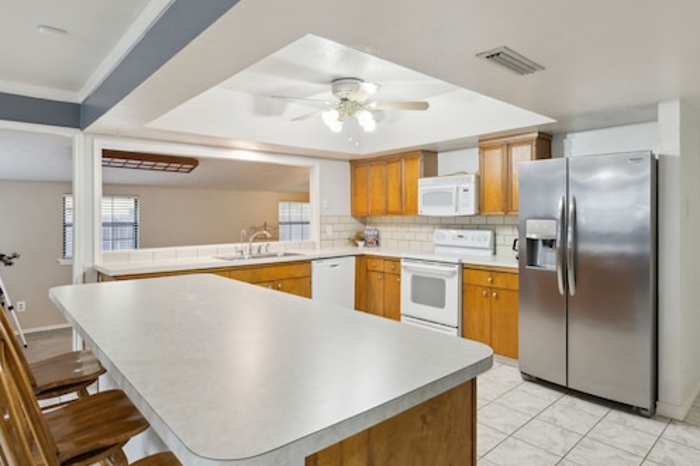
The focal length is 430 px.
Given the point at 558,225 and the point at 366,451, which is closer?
the point at 366,451

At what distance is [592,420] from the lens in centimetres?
266

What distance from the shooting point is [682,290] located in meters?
2.63

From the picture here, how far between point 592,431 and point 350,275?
2.93 meters

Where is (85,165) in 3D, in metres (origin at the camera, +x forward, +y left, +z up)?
(3.75, 2.19, 0.57)

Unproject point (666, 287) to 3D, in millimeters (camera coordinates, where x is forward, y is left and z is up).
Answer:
(2658, -2058, -357)

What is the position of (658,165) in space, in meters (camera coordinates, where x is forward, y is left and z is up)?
(2.69, -2.04, 0.45)

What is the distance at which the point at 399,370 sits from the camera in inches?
44.4

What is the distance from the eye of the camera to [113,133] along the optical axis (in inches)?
148

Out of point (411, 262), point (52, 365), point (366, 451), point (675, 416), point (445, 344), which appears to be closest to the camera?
point (366, 451)

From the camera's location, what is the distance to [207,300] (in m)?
2.09

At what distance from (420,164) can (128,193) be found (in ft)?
15.5

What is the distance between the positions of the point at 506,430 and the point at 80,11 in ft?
10.4

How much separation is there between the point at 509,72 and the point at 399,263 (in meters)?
2.75

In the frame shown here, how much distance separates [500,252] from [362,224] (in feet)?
6.69

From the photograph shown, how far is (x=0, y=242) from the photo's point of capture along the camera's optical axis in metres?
5.43

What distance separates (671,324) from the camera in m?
2.65

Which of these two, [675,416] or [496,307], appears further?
[496,307]

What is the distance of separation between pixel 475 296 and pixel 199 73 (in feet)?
9.32

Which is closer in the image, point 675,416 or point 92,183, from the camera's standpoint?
point 675,416

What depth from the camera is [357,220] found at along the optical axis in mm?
5705

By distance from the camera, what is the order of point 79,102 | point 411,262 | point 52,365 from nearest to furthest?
point 52,365
point 79,102
point 411,262

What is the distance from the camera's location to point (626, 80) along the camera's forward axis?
227 cm
